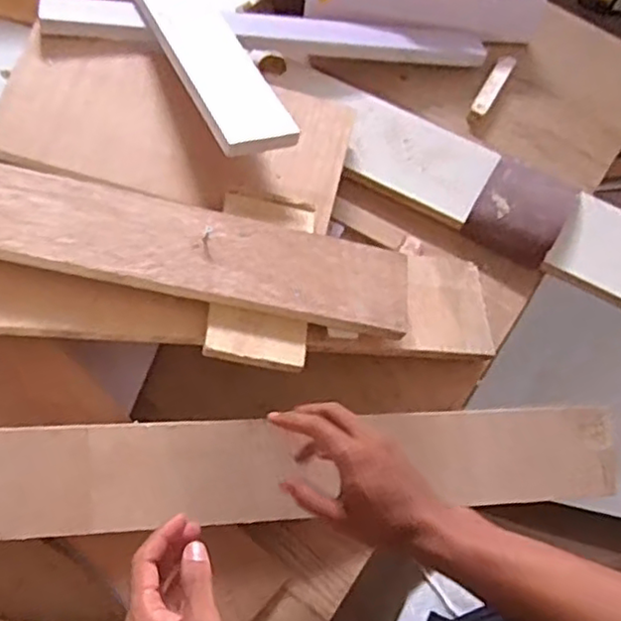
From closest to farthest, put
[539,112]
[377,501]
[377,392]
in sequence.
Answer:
[377,501] < [377,392] < [539,112]

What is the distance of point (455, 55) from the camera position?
2.962 feet

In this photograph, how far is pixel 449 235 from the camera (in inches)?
31.99

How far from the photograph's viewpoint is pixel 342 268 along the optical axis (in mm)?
685

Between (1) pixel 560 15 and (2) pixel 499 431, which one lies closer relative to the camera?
(2) pixel 499 431

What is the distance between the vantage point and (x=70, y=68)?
748 millimetres

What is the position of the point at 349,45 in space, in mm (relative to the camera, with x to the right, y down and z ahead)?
(45, -337, 882)

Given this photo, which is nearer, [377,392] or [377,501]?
[377,501]

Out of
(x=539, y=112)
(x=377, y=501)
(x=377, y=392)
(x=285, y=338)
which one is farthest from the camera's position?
(x=539, y=112)

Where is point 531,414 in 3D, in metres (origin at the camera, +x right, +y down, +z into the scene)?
(0.234, 0.113, 0.729)

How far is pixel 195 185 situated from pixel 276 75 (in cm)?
24.1

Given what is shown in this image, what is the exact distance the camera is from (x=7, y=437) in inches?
21.82

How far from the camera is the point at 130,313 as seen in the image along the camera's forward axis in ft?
2.030

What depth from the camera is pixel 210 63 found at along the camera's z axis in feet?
2.412

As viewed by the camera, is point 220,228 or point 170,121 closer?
point 220,228

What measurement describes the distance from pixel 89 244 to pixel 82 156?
0.147 m

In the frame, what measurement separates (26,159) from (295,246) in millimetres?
308

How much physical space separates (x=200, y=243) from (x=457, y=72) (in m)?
0.460

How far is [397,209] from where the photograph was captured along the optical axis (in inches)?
32.13

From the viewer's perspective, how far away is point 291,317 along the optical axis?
25.83 inches

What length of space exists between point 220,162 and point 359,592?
860 mm

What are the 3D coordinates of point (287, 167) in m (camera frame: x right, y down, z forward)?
(-0.030, -0.162, 0.764)

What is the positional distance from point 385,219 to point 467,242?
0.100m
